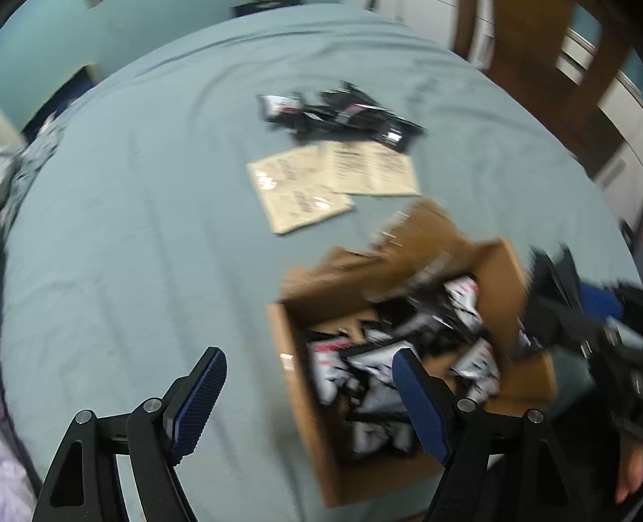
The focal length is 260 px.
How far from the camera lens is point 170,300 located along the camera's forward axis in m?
0.21

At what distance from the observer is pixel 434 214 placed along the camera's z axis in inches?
5.82

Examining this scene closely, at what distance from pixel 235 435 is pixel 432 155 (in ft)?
1.16

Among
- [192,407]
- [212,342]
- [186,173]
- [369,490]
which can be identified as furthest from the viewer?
[186,173]

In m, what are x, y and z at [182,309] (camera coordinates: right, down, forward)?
(-0.124, 0.042, 0.212)

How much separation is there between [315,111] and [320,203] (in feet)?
0.38

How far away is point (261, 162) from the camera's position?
0.28m

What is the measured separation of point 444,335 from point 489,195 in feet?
0.63

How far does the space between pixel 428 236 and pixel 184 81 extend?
525 millimetres

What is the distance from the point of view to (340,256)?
0.479 feet

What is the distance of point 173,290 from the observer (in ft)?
0.72

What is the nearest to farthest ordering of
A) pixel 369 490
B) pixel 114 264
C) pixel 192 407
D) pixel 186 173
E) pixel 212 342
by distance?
1. pixel 192 407
2. pixel 369 490
3. pixel 212 342
4. pixel 114 264
5. pixel 186 173

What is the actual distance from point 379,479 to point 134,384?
0.725 feet

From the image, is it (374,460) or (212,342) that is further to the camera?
(212,342)

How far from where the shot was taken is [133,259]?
231 mm

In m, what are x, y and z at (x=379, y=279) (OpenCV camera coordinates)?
(0.035, 0.011, 0.158)

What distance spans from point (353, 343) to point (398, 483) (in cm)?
10.4

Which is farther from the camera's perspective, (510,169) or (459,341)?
(510,169)

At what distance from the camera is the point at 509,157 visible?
0.28 m

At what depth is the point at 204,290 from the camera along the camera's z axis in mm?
220

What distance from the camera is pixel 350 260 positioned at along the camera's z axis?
0.478 ft

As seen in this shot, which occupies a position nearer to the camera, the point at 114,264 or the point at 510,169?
the point at 114,264

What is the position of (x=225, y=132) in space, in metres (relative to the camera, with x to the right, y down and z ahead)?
(-0.123, -0.169, 0.301)
